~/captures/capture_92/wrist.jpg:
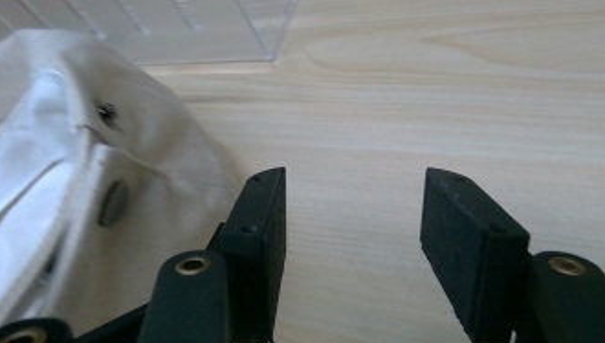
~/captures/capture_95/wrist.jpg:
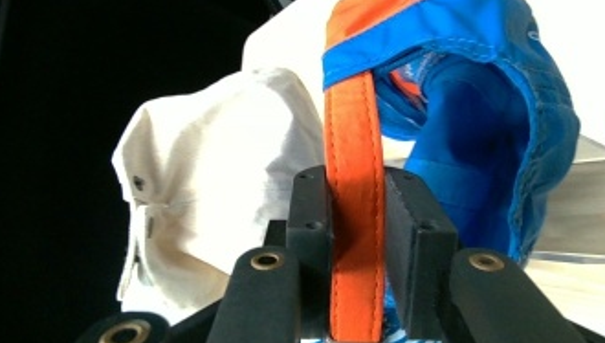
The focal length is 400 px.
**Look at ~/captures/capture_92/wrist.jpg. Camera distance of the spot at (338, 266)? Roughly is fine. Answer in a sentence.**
Its depth is about 16 centimetres.

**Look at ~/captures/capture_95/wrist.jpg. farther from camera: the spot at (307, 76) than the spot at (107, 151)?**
No

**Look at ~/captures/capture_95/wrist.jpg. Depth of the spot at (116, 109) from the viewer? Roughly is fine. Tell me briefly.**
Looks like 132 centimetres.

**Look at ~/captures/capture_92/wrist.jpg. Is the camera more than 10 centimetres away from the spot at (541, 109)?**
Yes

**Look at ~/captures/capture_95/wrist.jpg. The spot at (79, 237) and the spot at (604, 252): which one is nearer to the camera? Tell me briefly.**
The spot at (604, 252), it seems.

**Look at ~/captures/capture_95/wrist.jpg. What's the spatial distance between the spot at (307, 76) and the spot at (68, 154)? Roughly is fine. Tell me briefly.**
Approximately 98 centimetres.

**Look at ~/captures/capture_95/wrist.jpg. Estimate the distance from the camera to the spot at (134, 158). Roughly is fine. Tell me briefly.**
About 25 centimetres from the camera.

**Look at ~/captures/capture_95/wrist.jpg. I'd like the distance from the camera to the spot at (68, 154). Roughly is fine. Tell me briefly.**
Approximately 122 centimetres.

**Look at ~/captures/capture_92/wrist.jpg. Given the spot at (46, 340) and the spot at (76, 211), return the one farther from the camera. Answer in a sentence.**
It would be the spot at (76, 211).

